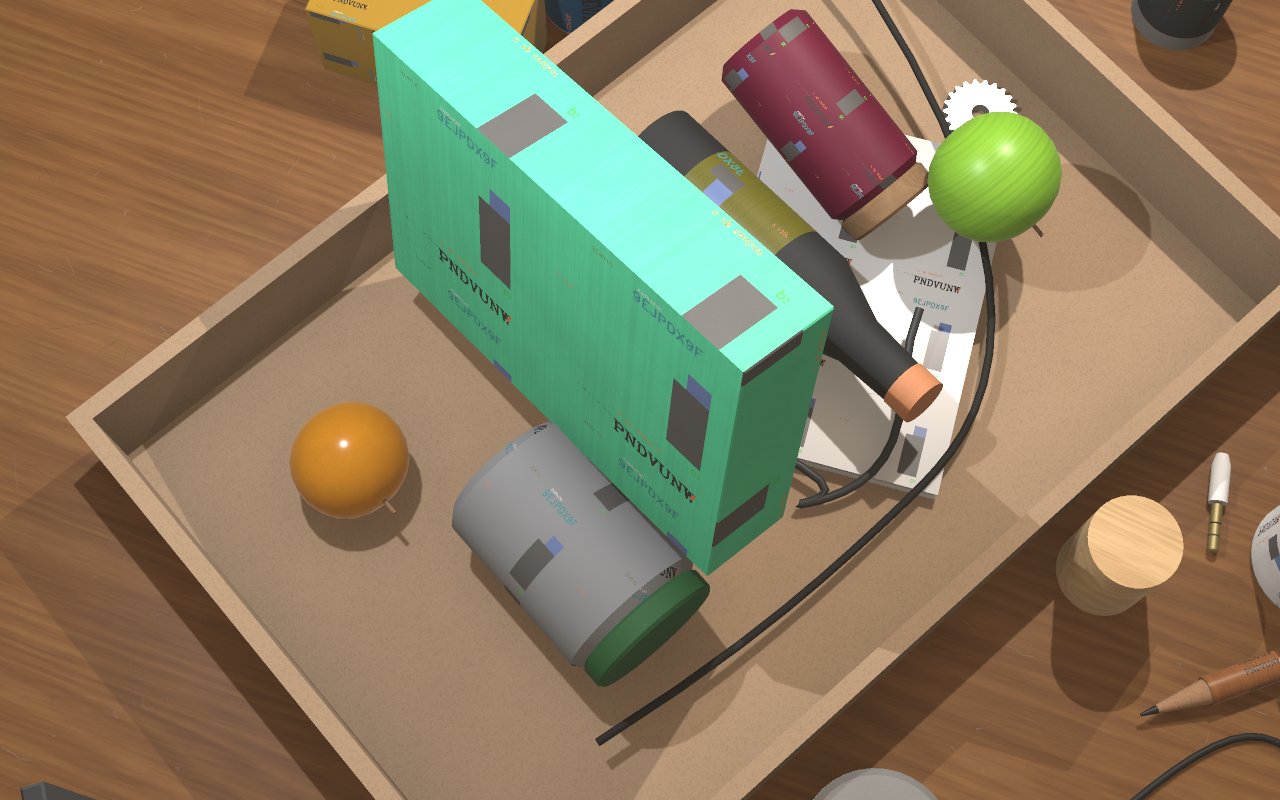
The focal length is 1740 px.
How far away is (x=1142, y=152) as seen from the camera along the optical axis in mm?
1061

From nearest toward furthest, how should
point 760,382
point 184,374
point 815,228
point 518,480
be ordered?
point 760,382
point 518,480
point 184,374
point 815,228

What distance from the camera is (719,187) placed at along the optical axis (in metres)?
1.02

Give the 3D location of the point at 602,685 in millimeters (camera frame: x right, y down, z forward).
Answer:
(-20, 155, 950)

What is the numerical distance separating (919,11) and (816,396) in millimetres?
279

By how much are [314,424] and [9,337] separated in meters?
0.22

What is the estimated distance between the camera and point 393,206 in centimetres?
97.2

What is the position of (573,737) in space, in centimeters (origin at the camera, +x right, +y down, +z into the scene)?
(-3.8, 19.0, 98.4)

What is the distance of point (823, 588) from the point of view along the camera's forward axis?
1.01m

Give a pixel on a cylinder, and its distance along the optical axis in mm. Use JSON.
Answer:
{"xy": [1119, 555], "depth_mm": 947}

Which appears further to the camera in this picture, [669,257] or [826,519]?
[826,519]

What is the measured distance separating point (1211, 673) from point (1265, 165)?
0.33 metres

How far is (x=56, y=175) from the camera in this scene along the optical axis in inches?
43.13

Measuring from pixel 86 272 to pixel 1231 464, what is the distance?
70.5 cm

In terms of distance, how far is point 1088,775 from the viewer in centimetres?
98.3

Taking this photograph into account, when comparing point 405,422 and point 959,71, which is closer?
point 405,422

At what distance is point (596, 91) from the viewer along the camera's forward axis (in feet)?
3.64

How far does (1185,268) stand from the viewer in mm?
1078
